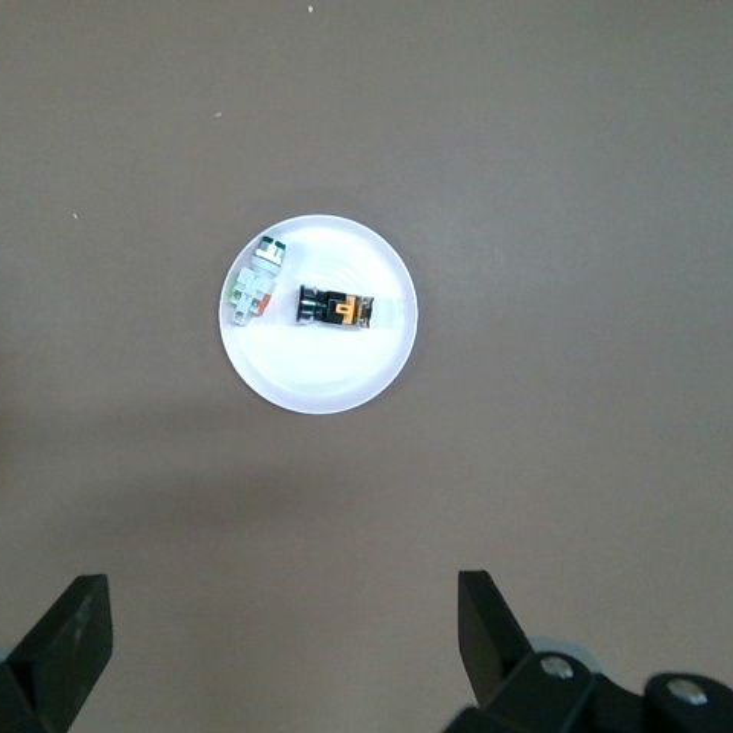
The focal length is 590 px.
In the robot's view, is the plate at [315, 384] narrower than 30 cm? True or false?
True
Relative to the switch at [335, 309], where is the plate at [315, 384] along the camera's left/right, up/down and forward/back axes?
1.8 cm to the left, 6.8 cm down and 4.2 cm forward
